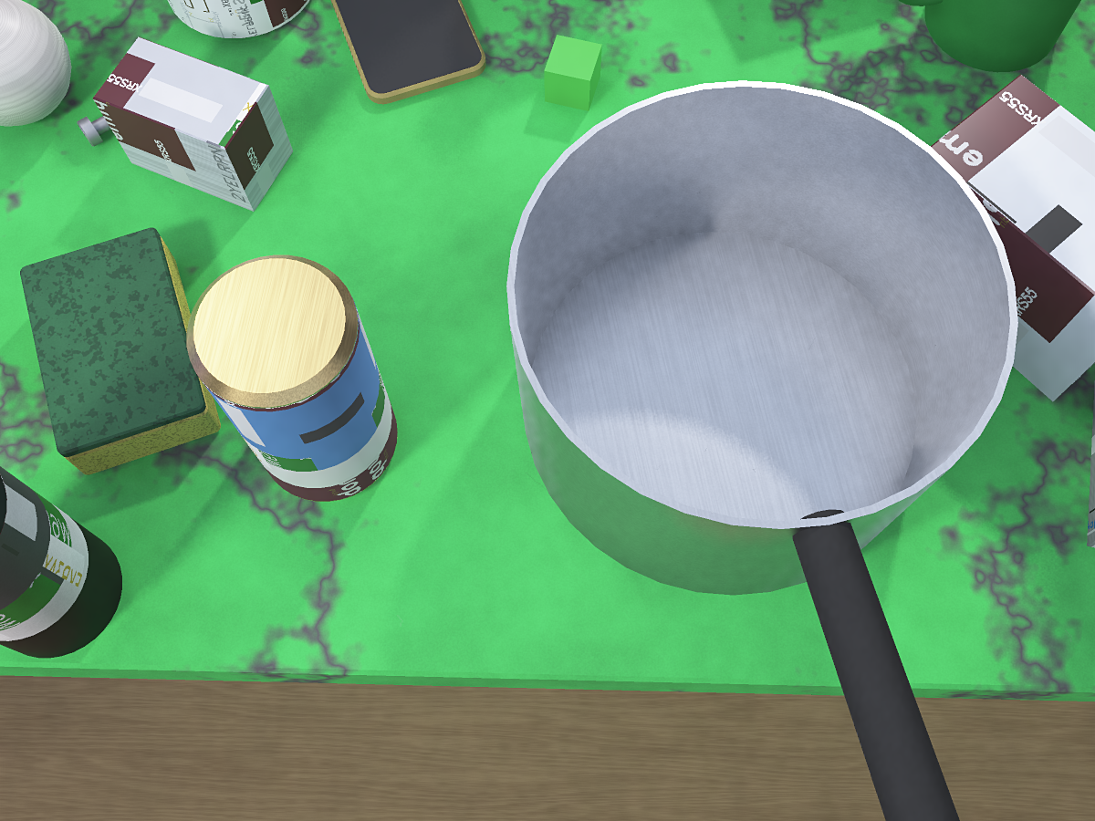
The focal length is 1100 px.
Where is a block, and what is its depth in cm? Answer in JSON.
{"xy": [572, 72], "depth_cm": 58.5}
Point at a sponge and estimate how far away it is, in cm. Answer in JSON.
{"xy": [116, 351], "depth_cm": 51.6}
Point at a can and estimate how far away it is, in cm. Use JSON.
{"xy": [295, 375], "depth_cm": 41.1}
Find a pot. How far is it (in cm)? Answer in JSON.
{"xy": [763, 360], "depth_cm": 54.1}
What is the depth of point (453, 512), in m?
0.517
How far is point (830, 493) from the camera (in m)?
0.514
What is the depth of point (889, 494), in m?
0.514
